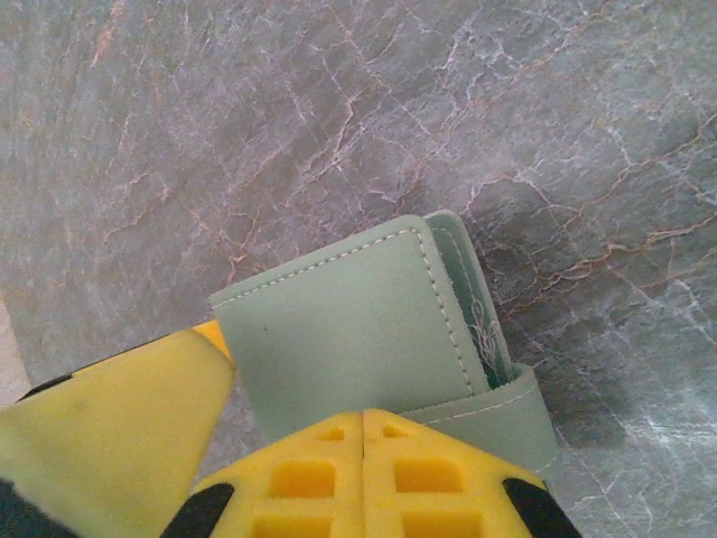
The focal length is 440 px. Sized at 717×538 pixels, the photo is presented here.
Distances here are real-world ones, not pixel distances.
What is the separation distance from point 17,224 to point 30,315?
0.098m

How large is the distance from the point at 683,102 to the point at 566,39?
0.112 feet

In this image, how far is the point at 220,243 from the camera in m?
0.231

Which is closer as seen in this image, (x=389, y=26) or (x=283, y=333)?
(x=283, y=333)

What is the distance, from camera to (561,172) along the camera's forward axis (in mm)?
126

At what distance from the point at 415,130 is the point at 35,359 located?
0.519m

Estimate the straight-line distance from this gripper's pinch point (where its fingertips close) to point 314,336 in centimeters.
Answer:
2.4

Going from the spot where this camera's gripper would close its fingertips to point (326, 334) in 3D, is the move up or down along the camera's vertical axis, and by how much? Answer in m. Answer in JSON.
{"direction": "up", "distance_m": 0.019}

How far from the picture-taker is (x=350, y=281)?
3.86 inches

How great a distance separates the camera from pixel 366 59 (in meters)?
0.157

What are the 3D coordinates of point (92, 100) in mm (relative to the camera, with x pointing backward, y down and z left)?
(-282, -107, 176)

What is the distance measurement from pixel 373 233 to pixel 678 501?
120 millimetres

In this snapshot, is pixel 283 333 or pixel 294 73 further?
pixel 294 73

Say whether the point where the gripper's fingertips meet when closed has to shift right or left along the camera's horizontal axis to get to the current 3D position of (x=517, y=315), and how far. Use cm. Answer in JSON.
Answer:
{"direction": "right", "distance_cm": 5.0}

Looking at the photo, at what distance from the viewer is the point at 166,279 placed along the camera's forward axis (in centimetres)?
27.1

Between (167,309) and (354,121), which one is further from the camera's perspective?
(167,309)

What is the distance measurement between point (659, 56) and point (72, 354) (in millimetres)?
470

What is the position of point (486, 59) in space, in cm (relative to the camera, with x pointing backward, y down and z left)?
(-13.2, -6.2, -3.8)

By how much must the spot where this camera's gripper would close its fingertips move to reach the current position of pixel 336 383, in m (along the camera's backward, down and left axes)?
(-0.011, -0.007, 0.007)

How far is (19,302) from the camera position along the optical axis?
0.467m

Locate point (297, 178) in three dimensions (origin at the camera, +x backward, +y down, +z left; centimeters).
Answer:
(-18.9, -3.7, 2.8)

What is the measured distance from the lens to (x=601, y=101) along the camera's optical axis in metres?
0.117

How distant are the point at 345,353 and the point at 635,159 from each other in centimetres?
9.1

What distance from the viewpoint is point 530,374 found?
97 mm

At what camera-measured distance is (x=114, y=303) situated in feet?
1.063

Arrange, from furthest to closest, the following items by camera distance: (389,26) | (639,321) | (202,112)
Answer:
(202,112) → (389,26) → (639,321)

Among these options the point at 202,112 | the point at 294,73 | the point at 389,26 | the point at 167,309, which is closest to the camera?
the point at 389,26
